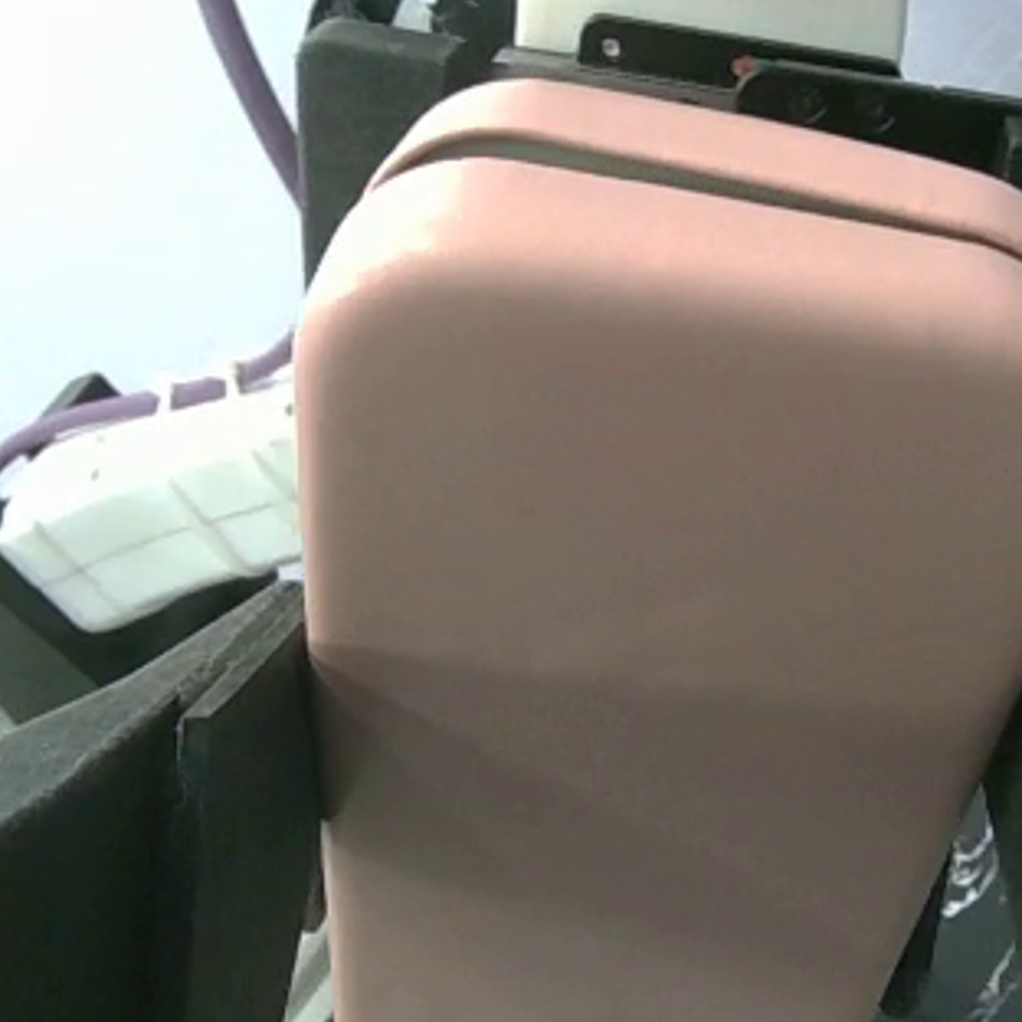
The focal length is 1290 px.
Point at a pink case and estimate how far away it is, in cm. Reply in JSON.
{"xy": [709, 420], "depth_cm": 10.5}
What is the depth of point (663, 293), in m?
0.100
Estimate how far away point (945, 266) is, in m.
0.104
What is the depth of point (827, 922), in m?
0.141
